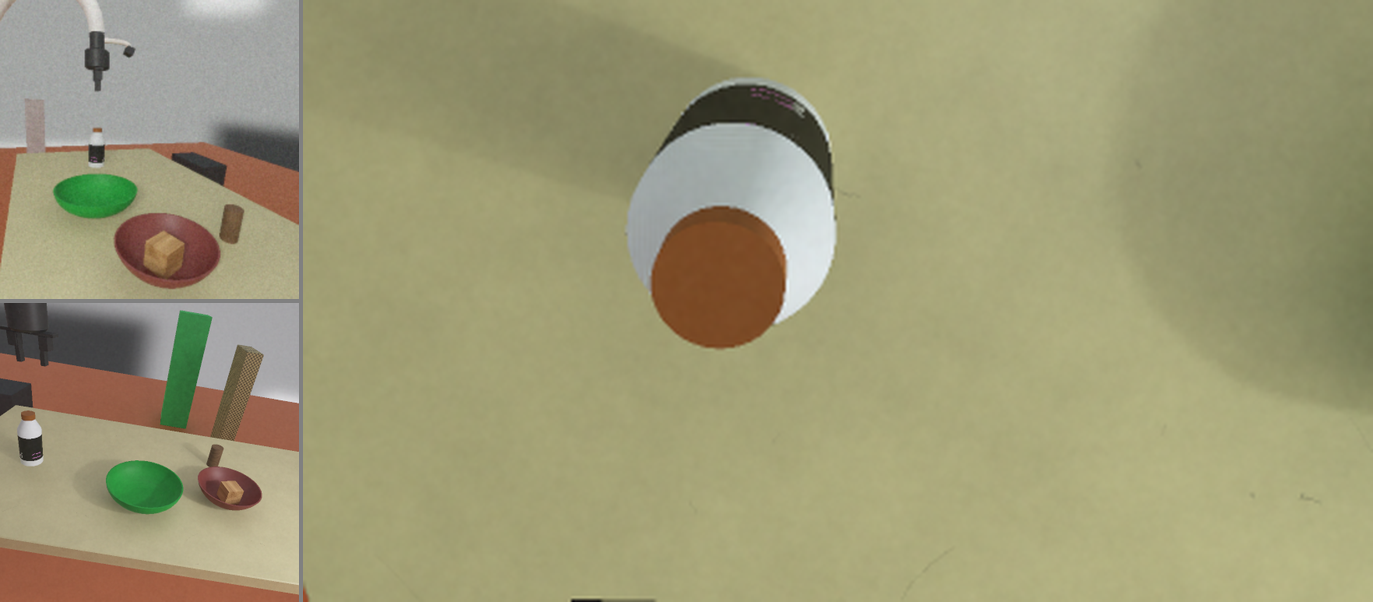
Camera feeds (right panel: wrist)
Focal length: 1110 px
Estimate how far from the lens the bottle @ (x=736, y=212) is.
9.8 inches
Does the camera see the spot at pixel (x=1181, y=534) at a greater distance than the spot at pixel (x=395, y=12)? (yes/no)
yes
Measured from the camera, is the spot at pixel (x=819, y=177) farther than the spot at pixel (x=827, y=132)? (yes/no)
no
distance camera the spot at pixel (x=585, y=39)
13.9 inches
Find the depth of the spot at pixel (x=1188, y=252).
15.0 inches
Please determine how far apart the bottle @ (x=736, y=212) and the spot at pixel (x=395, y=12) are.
6.7 inches
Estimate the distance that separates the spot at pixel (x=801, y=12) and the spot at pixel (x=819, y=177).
3.6 inches
